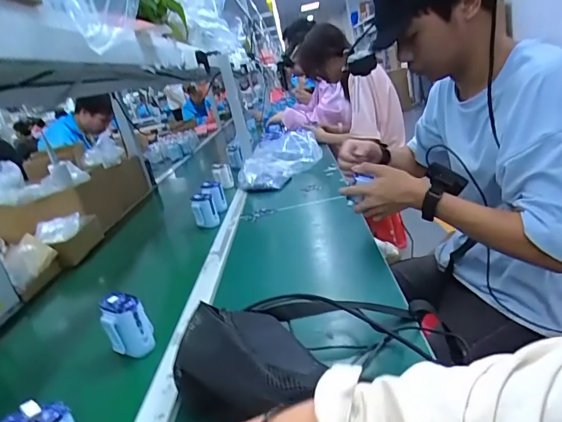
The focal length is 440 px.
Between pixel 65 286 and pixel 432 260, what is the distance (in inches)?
35.83

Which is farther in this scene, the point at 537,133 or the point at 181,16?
the point at 181,16

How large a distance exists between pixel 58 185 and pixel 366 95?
1122 mm

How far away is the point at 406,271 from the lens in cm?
110.3

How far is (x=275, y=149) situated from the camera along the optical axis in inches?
61.37

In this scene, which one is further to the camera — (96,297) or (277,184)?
(277,184)

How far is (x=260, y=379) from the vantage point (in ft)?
1.330

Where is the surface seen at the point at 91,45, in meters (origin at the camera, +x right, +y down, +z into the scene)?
(-0.227, -0.199, 0.525)

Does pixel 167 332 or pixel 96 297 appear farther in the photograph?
pixel 167 332

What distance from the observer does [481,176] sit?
787mm

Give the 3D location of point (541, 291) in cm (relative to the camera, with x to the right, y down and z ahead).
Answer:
(46.7, 14.4, 78.2)

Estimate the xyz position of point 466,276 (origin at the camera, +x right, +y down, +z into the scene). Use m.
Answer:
(0.365, 0.130, 0.858)

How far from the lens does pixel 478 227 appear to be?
0.715 m

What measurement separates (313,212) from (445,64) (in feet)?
1.463

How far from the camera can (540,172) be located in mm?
634

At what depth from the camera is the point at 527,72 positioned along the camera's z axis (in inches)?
25.08

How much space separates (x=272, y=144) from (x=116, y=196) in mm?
572

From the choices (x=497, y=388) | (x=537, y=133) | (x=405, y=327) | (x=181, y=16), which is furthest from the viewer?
(x=181, y=16)

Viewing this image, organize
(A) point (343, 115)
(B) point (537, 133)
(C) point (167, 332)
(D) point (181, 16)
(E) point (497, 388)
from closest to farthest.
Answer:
1. (E) point (497, 388)
2. (B) point (537, 133)
3. (D) point (181, 16)
4. (C) point (167, 332)
5. (A) point (343, 115)

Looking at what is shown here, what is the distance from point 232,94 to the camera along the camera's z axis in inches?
70.11

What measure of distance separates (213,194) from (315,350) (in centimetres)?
75.0

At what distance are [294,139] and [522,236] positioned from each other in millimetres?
924

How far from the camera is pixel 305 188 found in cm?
127.3
